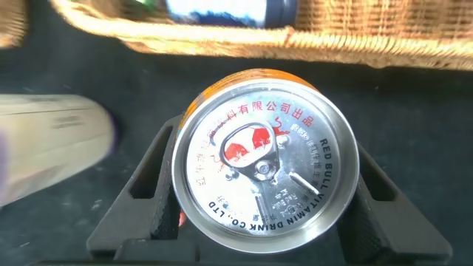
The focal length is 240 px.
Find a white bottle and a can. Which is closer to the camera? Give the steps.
White bottle: at (56, 128), depth ~ 14.4 cm
Can: at (267, 161), depth ~ 8.5 cm
Comparison: 8.5 < 14.4
Answer: can
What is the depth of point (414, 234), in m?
0.07
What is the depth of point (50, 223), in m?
0.23
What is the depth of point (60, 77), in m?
0.21
